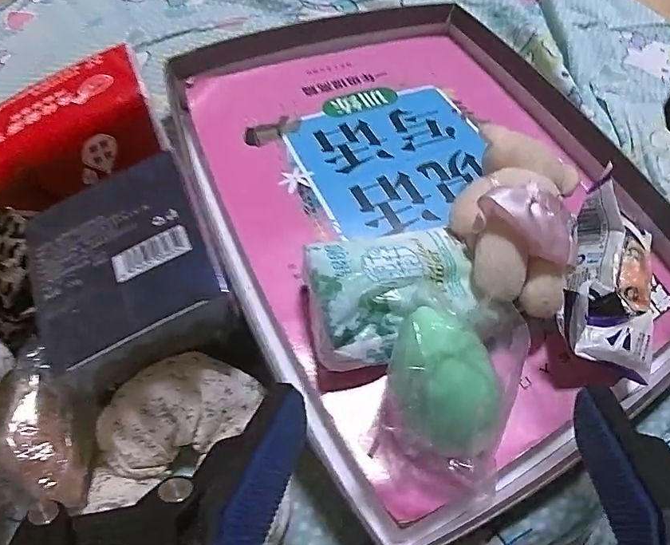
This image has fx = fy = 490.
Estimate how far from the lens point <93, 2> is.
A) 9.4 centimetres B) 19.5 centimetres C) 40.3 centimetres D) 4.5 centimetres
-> C) 40.3 centimetres
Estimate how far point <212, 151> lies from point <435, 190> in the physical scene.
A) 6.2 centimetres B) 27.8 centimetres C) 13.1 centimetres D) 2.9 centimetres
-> C) 13.1 centimetres
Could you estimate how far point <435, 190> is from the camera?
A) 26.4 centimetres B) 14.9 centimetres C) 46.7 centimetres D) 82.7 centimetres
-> A) 26.4 centimetres
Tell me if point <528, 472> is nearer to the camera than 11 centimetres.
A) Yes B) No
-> B) No
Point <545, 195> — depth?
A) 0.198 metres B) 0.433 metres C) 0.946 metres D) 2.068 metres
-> A) 0.198 metres
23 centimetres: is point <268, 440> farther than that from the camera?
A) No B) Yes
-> A) No
